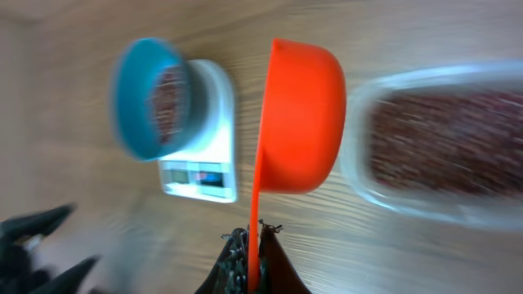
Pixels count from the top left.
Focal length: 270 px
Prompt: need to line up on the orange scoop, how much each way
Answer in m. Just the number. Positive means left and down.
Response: -0.017, -0.046

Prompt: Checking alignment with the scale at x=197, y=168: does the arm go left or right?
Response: left

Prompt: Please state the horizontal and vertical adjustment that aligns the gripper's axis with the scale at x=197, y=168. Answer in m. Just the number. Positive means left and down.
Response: 0.102, 0.140

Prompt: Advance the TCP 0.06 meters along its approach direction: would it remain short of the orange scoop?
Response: nope

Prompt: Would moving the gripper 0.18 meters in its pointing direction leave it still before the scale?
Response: yep

